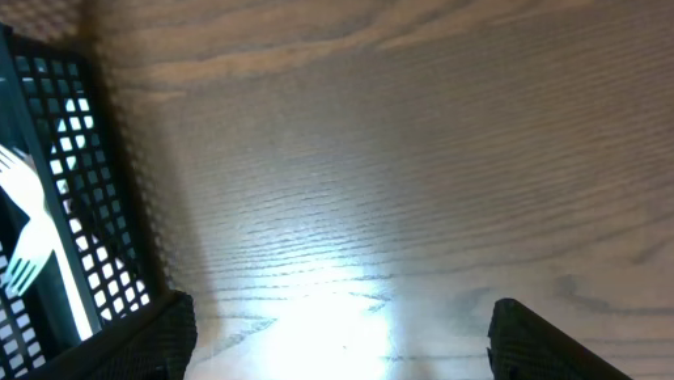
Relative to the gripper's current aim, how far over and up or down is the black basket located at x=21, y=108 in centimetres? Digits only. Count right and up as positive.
(-17.4, 0.8)
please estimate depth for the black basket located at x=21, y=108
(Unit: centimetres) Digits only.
22.9
